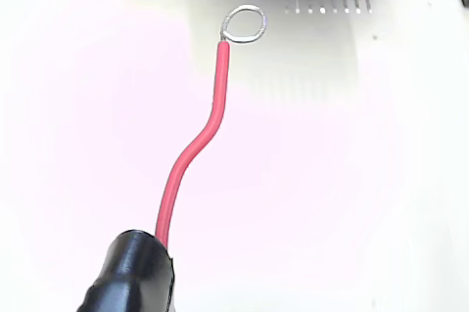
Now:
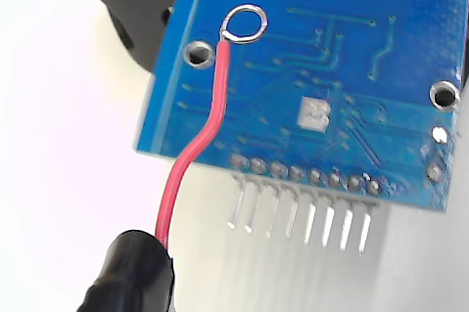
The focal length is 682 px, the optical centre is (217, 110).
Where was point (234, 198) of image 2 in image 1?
[245, 57]
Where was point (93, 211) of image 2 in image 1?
[138, 91]
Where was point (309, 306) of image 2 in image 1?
[323, 113]
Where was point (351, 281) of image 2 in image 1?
[346, 91]
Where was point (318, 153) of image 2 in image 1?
out of view
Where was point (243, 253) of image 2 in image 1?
[263, 90]
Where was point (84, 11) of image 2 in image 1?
out of view
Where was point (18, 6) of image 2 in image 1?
out of view
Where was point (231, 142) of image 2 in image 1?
out of view
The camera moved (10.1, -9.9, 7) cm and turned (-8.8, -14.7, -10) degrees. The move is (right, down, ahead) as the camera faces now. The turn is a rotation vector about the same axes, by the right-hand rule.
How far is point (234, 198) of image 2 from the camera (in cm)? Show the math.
In image 1: (245, 57)
Lens distortion: small
Without the rotation = (245, 57) rotated by (8.8, 14.7, 10) degrees = (448, -33)
Parallax in y = -33 - 198 = -231 px
Pixels from centre = -33 - 110 = -143 px
Depth = (focal length · move down - pixels from centre · move ahead) / parallax = (682 · (-9.9) - (-143) · 7) / (-231) = (-6751.8 - (-1001)) / (-231) = -5750.8 / (-231) = 24.9 cm
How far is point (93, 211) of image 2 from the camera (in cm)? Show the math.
In image 1: (138, 91)
Lens distortion: small
Without the rotation = (138, 91) rotated by (8.8, 14.7, 10) degrees = (328, -14)
Parallax in x = 328 - 93 = 235 px
Pixels from centre = 328 - 217 = 111 px
Depth = (focal length · move right - pixels from centre · move ahead) / parallax = (682 · 10.1 - 111 · 7) / 235 = (6888.2 - 777) / 235 = 6111.2 / 235 = 26.0 cm
